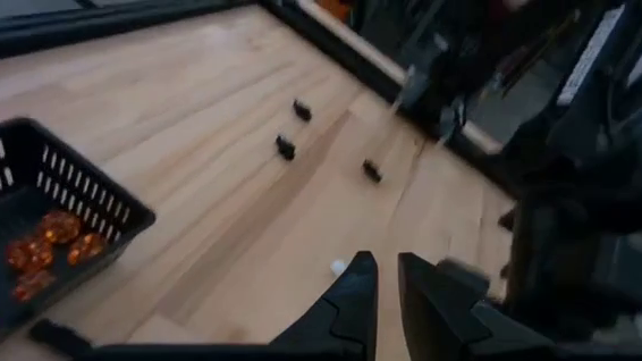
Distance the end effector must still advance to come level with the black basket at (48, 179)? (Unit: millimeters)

153

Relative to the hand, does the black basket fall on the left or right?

left

